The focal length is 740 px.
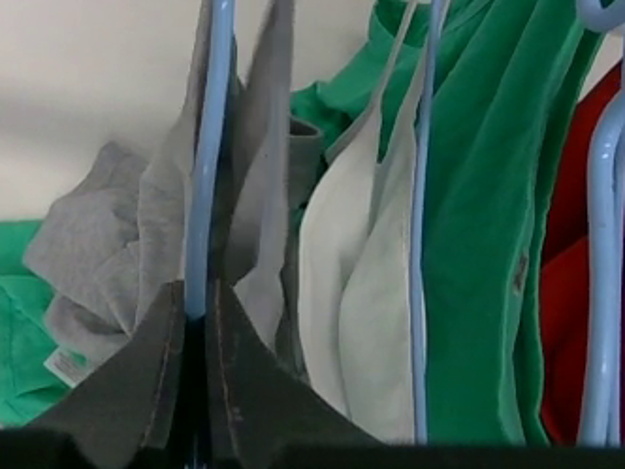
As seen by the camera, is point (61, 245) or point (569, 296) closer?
point (569, 296)

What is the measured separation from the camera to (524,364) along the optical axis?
1.029 ft

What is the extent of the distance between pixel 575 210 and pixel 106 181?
0.319 m

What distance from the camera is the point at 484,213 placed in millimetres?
324

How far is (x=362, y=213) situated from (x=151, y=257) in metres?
0.155

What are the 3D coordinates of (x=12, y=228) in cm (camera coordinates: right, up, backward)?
(-22.0, 0.4, -51.2)

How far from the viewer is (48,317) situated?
18.27 inches

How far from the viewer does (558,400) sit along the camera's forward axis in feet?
1.298

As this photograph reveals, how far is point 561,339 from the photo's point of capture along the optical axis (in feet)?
1.295

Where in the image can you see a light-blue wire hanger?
(219, 38)

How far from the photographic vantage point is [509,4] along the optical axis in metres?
0.354

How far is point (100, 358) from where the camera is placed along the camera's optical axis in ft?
1.473

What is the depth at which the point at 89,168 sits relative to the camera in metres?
0.537

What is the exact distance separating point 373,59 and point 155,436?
1.484 feet

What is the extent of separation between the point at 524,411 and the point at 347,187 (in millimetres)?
115

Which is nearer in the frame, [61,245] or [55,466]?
[55,466]

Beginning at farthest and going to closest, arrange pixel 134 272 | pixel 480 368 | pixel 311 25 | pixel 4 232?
pixel 311 25, pixel 4 232, pixel 134 272, pixel 480 368

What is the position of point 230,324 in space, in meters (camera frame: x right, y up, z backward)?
(-0.013, -0.014, -0.117)
